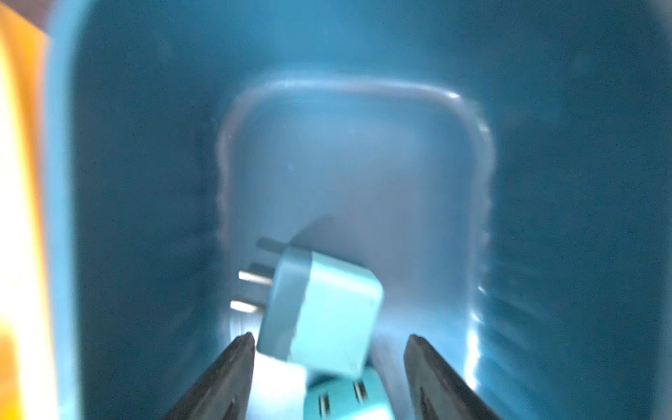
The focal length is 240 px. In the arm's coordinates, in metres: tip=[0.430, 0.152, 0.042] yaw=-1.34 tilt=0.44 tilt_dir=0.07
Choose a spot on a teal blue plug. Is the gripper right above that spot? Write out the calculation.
Teal blue plug: at (344, 398)
Where the gripper would land: (328, 340)
Offset right in the picture ≈ 0.009 m
Offset up in the picture ≈ -0.032 m
Picture right, in the arm's axes = (cos(yaw), sin(yaw)) = (cos(-1.34), sin(-1.34)) = (0.229, -0.973)
Picture up, in the arm's axes = (-sin(yaw), cos(yaw)) = (0.973, 0.229)
Move = offset right × picture right + offset up × picture up = 0.009 × (0.229, -0.973) + (-0.032) × (0.973, 0.229) = (-0.029, -0.016) m
Target = tip + move = (0.430, 0.152) + (-0.029, -0.016) = (0.401, 0.136) m
Distance to move = √((-0.029)² + (-0.016)²) = 0.033 m
Lined up (within 0.02 m)? 0.033 ≥ 0.02, so no
